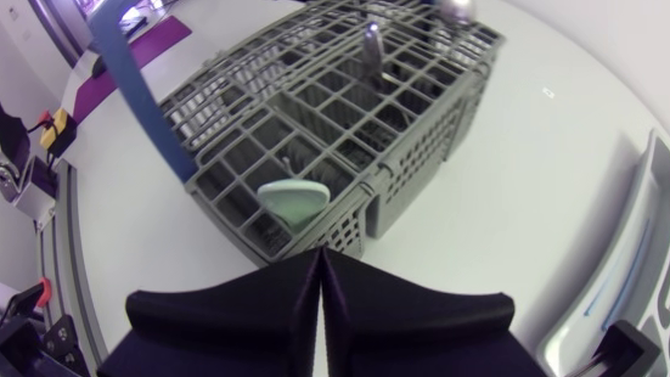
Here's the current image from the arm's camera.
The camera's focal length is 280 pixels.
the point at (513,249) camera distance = 0.198 m
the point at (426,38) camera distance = 0.162 m
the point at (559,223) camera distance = 0.200 m
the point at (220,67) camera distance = 0.162 m
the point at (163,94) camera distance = 0.362 m
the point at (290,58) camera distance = 0.161 m
